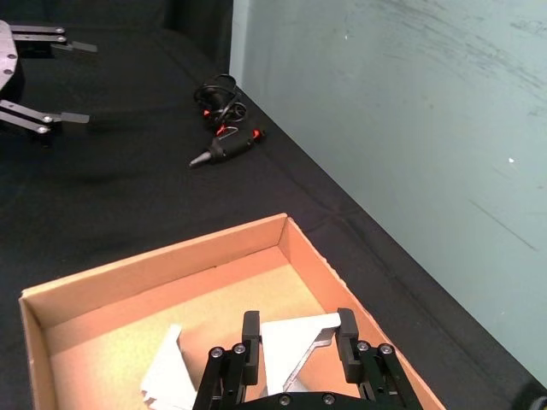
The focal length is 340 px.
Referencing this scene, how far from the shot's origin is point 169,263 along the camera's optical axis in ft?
0.841

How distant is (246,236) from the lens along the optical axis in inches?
11.37

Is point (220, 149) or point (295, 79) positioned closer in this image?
point (220, 149)

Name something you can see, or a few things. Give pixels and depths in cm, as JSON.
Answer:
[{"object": "angle iron", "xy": [295, 341], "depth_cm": 14.5}]

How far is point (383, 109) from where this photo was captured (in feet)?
2.190

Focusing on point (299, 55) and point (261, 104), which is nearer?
point (299, 55)

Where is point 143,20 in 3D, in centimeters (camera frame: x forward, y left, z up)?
(74.5, 29.0, 41.5)

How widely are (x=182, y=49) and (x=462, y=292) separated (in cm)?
69.1

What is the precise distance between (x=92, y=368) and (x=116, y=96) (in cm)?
36.5

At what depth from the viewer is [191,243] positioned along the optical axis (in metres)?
0.258

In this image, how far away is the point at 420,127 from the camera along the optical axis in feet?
1.991

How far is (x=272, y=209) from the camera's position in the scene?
36.4 cm

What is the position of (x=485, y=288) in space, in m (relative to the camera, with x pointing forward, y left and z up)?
(0.578, -0.367, -0.143)

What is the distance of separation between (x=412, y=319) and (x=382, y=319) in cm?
3.0

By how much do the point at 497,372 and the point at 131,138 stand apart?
43.5cm

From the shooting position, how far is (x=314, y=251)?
28.2 cm

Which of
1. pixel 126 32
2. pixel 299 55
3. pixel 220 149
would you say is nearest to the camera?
pixel 220 149

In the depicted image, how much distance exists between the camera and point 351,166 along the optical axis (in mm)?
777
